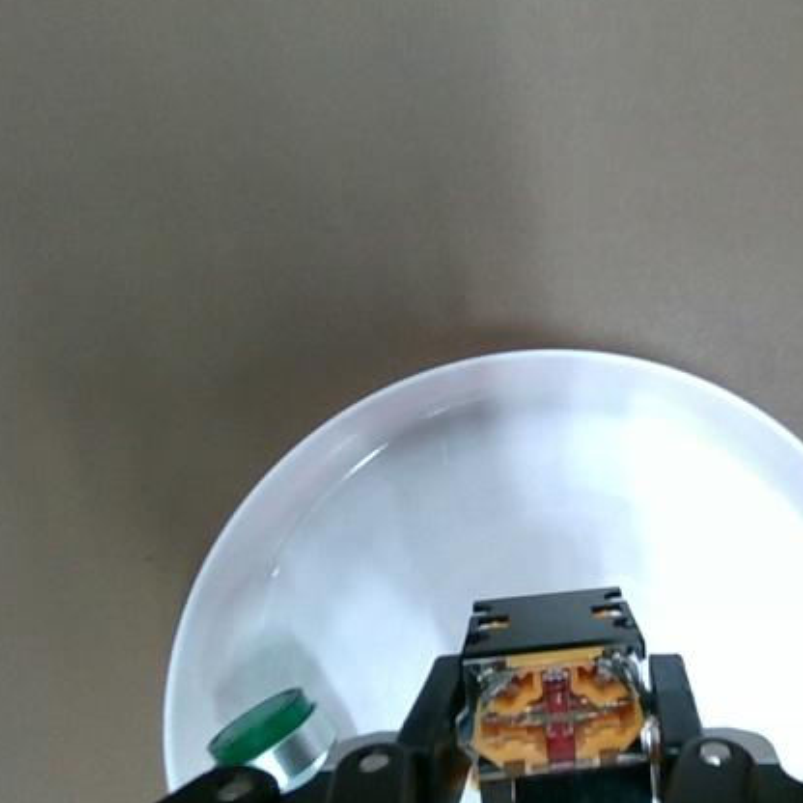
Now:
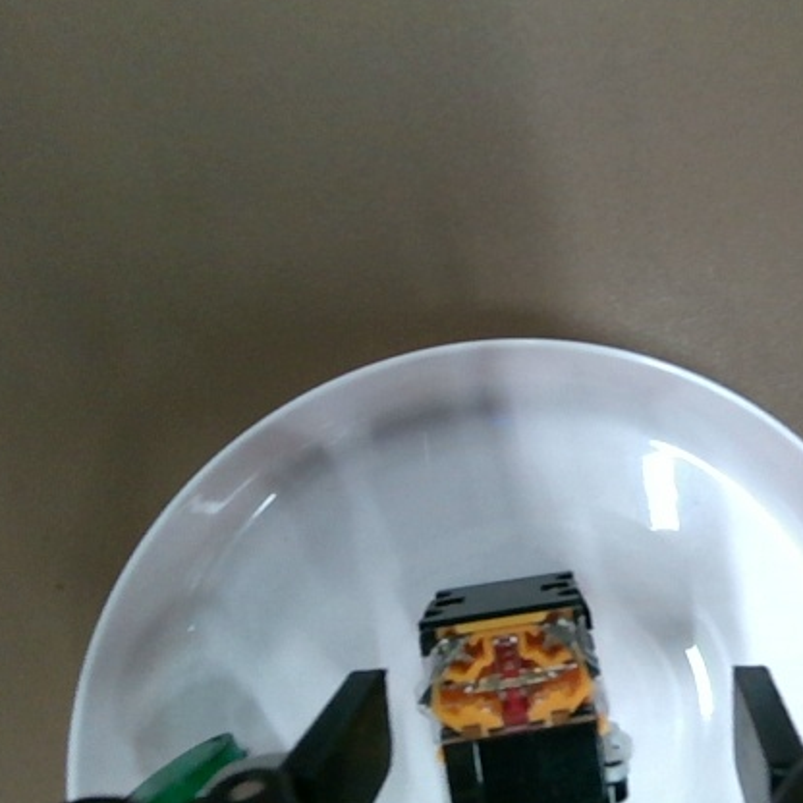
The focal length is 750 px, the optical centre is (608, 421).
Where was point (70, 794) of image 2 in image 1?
[166, 737]
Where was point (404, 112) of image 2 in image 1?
[448, 145]
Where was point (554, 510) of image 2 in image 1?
[578, 501]
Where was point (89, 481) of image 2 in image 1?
[174, 469]
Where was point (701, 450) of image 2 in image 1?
[710, 450]
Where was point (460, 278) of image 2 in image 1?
[497, 294]
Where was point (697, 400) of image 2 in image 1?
[707, 406]
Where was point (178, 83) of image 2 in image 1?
[250, 120]
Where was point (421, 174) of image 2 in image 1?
[463, 201]
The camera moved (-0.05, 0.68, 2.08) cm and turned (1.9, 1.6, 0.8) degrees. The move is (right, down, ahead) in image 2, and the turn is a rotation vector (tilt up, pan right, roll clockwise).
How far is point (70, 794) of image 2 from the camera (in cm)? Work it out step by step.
In image 1: (166, 737)
Lens distortion: small
Without the rotation = (166, 737) rotated by (-1.9, -1.6, -0.8) degrees = (135, 779)
Shift in x = 135 - 70 = 65 px
Pixels from centre = 135 - 608 = -473 px
Depth = (focal length * move right - pixels from centre * move ahead) / shift = (750 * (-0.05) - (-473) * 2.08) / 65 = (-37.5 - (-983.84)) / 65 = 946.34 / 65 = 14.6 cm
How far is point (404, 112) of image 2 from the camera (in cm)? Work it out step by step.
In image 1: (448, 145)
Lens distortion: small
Without the rotation = (448, 145) rotated by (-1.9, -1.6, -0.8) degrees = (424, 174)
Shift in y = 174 - 112 = 62 px
Pixels from centre = 174 - 421 = -247 px
Depth = (focal length * move down - pixels from centre * move ahead) / shift = (750 * 0.68 - (-247) * 2.08) / 62 = (510 - (-513.76)) / 62 = 1023.76 / 62 = 16.5 cm
